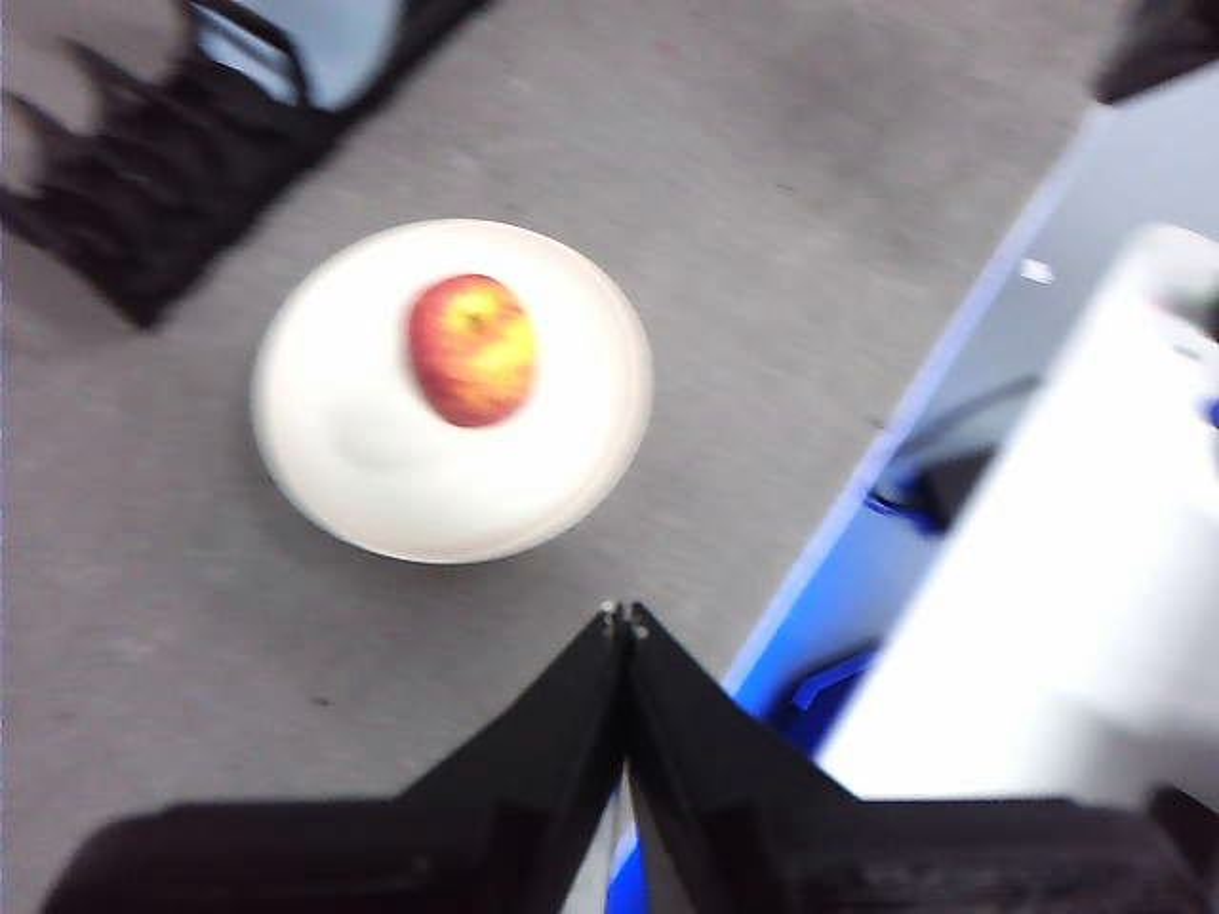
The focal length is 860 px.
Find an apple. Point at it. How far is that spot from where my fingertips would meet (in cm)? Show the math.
Where the fingertips would meet: pixel (623, 632), depth ≈ 13.3 cm
Apple: pixel (471, 343), depth ≈ 42.8 cm
Forward = object depth - fingertip depth = 42.8 - 13.3 = 29.5 cm
Right of the fingertips ≈ -7.5 cm
Down from the fingertips ≈ -8.4 cm
Straight-line distance = sqrt(forward^2 + right^2 + down^2) = sqrt(29.5^2 + (-7.5)^2 + (-8.4)^2) = 31.6 cm
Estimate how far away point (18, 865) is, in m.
0.391
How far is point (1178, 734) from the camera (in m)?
0.404
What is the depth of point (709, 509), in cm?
45.5
